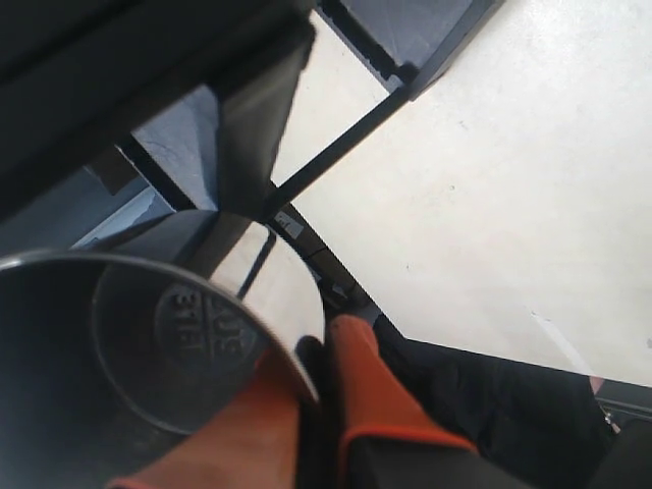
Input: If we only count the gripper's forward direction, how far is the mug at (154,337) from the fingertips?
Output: Approx. 15 mm.
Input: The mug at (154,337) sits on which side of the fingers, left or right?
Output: Left.
